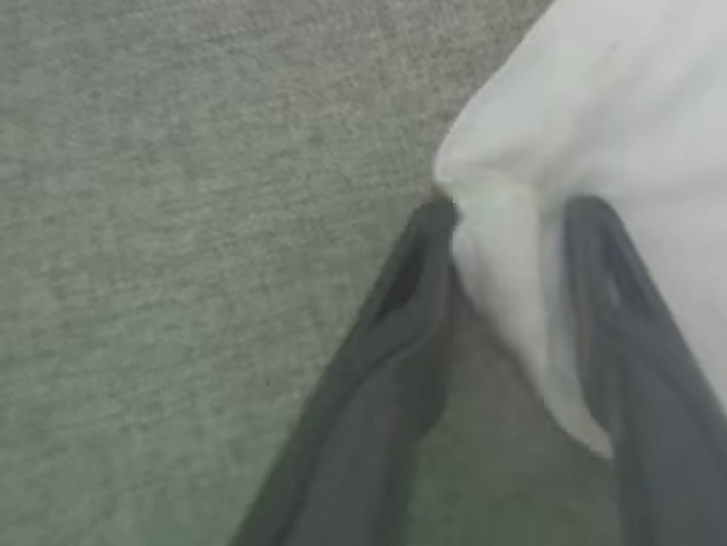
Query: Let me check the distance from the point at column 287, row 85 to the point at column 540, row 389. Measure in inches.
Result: 2.2 in.
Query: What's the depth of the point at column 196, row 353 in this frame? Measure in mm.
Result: 100 mm.
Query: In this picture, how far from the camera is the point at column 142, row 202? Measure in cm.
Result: 10.4 cm.
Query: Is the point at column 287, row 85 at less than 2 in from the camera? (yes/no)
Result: No.
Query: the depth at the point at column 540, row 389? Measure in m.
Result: 0.092 m.
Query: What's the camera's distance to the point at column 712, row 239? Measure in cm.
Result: 8.9 cm.
